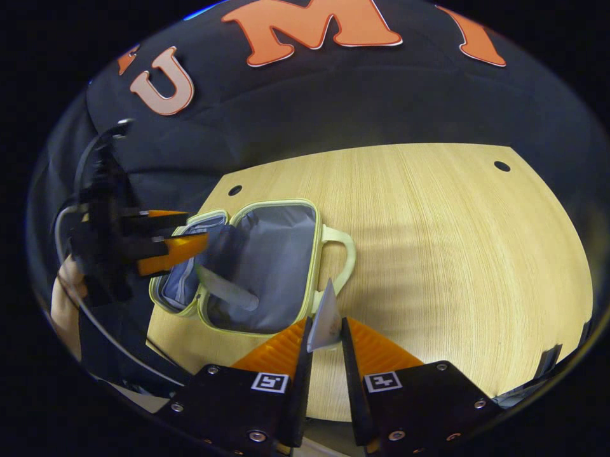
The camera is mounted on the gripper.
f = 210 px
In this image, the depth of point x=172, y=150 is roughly 59.6 centimeters.
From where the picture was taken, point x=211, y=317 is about 31.5 centimeters away.
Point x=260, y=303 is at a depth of 35.8 centimeters.
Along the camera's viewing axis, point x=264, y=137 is 57.2 centimeters out.
